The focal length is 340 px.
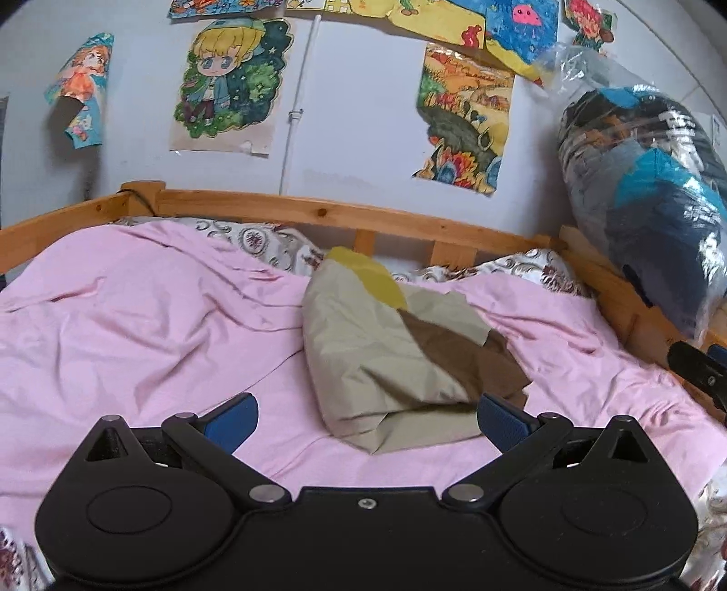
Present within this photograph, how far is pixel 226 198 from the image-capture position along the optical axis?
26.65 inches

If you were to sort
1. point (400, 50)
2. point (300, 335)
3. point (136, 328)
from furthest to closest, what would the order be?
point (400, 50), point (300, 335), point (136, 328)

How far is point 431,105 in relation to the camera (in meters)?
0.718

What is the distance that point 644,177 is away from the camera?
45.4cm

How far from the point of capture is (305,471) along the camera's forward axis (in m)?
0.318

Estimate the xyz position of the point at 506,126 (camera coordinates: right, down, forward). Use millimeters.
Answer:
(372, -502, 760)

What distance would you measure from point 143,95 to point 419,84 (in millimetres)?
693

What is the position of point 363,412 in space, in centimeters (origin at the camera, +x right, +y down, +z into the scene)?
(-0.4, 9.8, 33.0)

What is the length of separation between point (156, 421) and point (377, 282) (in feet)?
1.226

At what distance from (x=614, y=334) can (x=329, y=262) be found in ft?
2.000

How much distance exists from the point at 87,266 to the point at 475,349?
1.786 feet

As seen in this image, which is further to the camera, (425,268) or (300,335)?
(425,268)

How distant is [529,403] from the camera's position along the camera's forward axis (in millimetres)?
472

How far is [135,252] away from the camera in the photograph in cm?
41.3

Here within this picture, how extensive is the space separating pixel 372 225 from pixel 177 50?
2.248ft

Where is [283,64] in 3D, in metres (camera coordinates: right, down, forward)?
(-0.197, -0.583, 0.622)

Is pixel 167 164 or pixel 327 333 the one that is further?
pixel 167 164

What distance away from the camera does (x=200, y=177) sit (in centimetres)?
69.8

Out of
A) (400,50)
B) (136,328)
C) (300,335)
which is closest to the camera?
(136,328)

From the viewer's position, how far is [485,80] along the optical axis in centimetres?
70.0

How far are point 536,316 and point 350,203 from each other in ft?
1.529

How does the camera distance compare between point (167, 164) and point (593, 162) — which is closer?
point (593, 162)

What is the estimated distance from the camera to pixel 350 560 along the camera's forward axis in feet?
0.142
